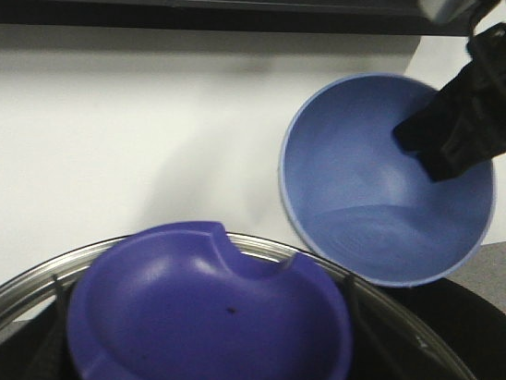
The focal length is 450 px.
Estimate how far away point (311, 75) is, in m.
0.484
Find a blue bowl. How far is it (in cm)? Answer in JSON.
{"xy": [361, 200], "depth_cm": 33.5}
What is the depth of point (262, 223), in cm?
53.6
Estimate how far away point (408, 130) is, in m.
0.322
